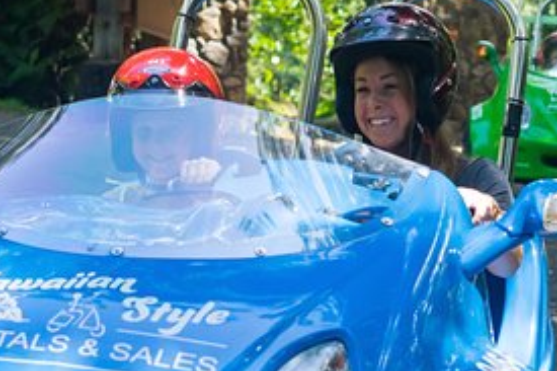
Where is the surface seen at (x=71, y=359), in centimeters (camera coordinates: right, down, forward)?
(-36, 31, 349)

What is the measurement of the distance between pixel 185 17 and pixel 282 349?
2292 mm

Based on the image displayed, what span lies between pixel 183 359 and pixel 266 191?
67cm

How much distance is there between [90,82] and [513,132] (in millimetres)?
12006

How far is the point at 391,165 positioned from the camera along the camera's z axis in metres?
4.29

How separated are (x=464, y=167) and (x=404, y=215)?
1.26 m

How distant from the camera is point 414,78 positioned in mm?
5104

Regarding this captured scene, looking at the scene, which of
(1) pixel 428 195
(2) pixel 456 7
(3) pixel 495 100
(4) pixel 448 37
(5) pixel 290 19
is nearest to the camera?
(1) pixel 428 195

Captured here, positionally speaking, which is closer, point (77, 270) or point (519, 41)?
point (77, 270)

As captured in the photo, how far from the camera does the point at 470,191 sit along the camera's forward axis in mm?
4719

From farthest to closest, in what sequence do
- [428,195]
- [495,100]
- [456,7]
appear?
[456,7], [495,100], [428,195]

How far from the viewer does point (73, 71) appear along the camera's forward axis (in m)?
20.2

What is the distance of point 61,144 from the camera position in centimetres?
422

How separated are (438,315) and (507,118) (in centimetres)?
207

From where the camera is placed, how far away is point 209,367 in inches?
135

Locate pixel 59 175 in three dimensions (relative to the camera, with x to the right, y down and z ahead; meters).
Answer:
(-0.45, -0.02, 4.12)

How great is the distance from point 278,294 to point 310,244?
0.23 m

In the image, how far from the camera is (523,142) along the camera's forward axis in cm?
1319

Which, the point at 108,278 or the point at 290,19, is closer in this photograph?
the point at 108,278

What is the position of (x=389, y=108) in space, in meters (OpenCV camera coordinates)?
(0.29, -0.20, 5.10)

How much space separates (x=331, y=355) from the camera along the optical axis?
3481mm

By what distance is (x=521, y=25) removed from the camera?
552 cm

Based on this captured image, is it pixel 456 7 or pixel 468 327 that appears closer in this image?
pixel 468 327
